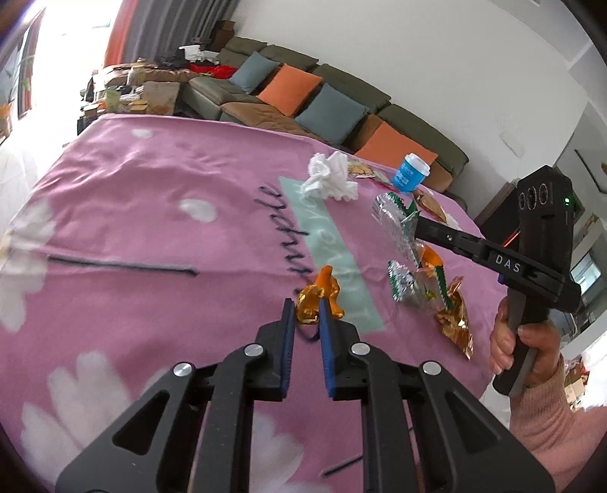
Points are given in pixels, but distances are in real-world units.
| distance pixel (165, 144) to pixel (368, 159) | 125 cm. |
| camera proximity pixel (368, 159) vs pixel (165, 144) | Pixel (165, 144). |
| camera proximity pixel (385, 157) vs pixel (305, 211) | Pixel (305, 211). |
| pixel (186, 215) camera depth | 16 cm. |
| sensor-to-pixel (476, 283) distance | 31 cm. |
| camera-to-pixel (388, 297) distance | 20 cm. |
| range pixel (186, 215) to pixel (476, 283) | 42 cm. |
